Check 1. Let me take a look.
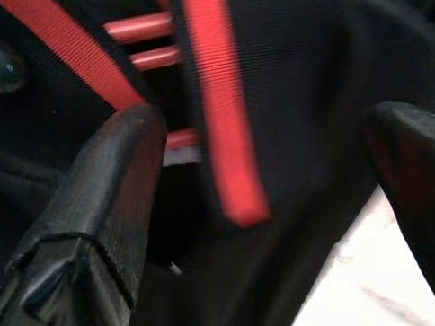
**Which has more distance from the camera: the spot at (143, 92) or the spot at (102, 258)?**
The spot at (143, 92).

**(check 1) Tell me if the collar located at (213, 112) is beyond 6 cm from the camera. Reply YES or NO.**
YES.

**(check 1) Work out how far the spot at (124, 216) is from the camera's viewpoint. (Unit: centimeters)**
6.8 cm.

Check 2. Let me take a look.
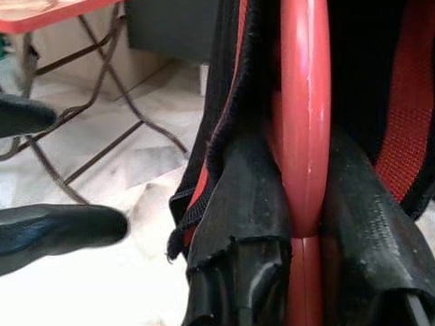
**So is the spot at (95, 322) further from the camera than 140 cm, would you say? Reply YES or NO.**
NO.

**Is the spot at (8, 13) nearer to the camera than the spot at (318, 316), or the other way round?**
The spot at (318, 316).

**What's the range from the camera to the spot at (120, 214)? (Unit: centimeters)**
16.5 cm.

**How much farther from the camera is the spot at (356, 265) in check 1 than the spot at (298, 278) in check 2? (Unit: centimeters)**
78.0 cm.

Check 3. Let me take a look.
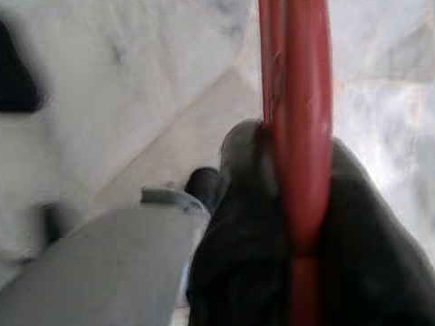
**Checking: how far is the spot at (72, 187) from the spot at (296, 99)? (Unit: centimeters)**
66.5 cm.

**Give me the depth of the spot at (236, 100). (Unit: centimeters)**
63.9 cm.

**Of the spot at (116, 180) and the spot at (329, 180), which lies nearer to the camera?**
The spot at (329, 180).

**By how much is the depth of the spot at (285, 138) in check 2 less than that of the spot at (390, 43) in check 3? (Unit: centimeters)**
56.0 cm.

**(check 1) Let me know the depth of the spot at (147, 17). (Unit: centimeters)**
11.2 cm.

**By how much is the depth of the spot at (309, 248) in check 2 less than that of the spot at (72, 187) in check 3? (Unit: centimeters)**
59.8 cm.

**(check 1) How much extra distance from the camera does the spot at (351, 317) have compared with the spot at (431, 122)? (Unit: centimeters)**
69.0 cm.

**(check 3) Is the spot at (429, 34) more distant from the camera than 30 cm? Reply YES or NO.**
YES.

